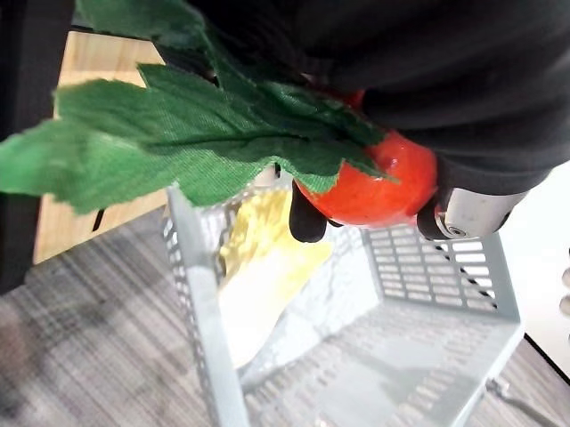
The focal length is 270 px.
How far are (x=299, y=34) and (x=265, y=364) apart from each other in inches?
13.19

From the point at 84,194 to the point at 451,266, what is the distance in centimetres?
37.6

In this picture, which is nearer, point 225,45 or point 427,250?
point 225,45

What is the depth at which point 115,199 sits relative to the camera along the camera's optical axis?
80 millimetres

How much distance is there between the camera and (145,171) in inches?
2.97

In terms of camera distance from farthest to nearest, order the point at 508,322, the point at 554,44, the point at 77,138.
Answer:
the point at 508,322 → the point at 77,138 → the point at 554,44

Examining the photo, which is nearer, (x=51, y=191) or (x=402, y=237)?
(x=51, y=191)

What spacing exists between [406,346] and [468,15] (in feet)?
1.13

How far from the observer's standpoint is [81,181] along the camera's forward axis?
0.07 meters

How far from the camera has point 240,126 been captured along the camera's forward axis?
79 millimetres

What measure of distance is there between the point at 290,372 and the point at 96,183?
310 millimetres

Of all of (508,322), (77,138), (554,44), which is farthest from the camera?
(508,322)

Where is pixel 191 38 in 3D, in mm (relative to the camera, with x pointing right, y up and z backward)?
(-29, 53, -77)

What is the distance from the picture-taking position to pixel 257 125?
0.08 m

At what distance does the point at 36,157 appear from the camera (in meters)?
0.07

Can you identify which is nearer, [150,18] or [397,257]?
[150,18]

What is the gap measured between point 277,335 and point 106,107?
0.31 meters

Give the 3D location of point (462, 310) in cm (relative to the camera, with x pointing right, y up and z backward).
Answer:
(21.8, -11.4, -34.6)

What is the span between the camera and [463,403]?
0.23 meters

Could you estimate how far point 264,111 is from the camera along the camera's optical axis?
81 mm

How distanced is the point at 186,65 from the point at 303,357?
1.105ft

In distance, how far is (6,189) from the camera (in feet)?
0.24

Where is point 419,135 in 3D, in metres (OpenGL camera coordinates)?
(0.033, 0.023, -0.070)
